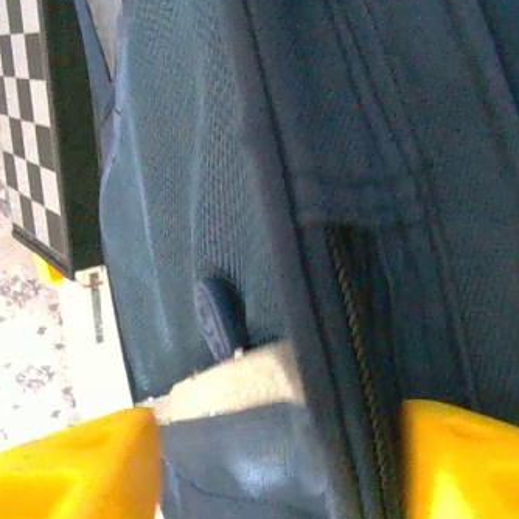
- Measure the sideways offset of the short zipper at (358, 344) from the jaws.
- 1.1 centimeters right
